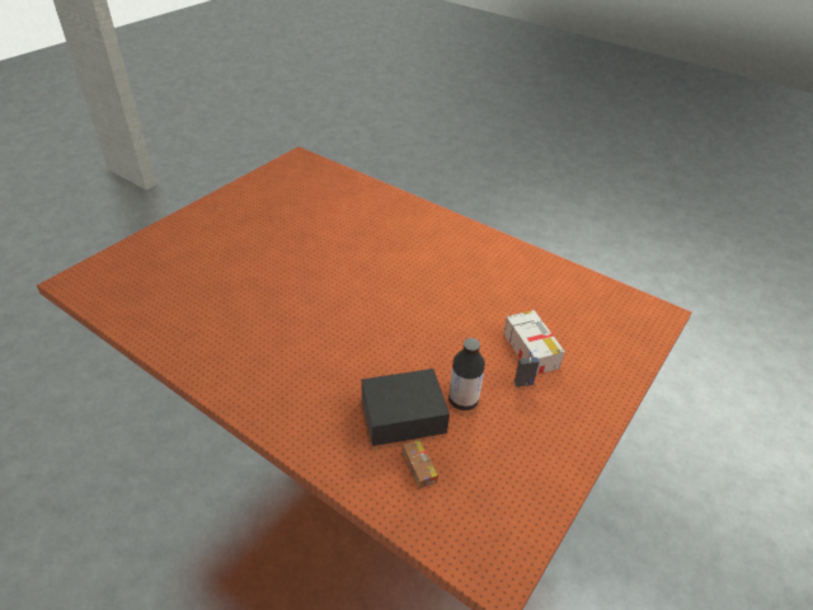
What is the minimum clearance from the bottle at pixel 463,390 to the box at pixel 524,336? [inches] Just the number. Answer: 5.0
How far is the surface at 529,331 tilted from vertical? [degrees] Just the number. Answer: 90
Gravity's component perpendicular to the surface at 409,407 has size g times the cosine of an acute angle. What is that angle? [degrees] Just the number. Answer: 0
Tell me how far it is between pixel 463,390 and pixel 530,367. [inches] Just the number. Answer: 5.9
